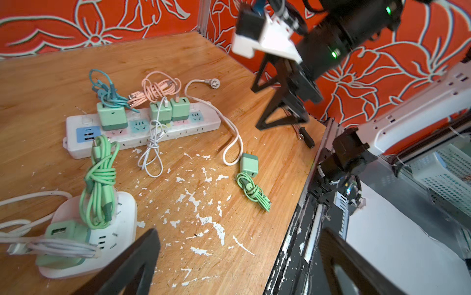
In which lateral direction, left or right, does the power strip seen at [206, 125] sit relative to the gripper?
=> left
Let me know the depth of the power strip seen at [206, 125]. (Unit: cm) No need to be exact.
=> approximately 42 centimetres
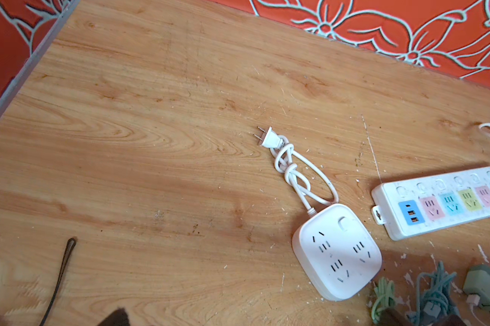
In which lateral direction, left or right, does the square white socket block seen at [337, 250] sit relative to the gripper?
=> right
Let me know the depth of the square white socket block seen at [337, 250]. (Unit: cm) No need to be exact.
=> approximately 33 centimetres
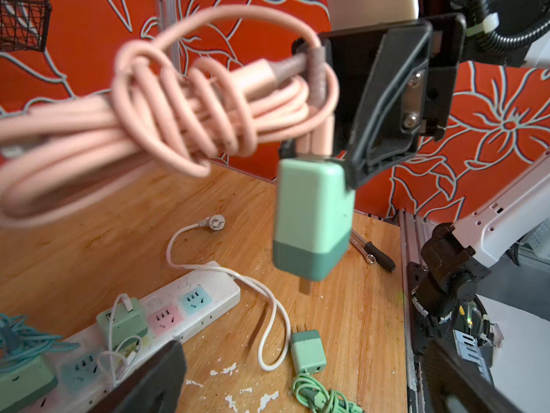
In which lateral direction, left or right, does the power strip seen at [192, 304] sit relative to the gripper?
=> left
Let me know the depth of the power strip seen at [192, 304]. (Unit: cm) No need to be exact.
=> approximately 35 centimetres
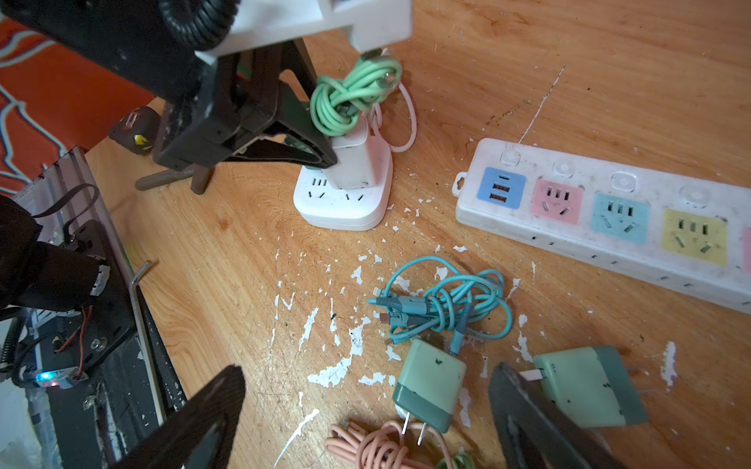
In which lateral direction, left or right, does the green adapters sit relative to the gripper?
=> right
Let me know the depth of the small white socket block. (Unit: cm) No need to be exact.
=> approximately 26 centimetres
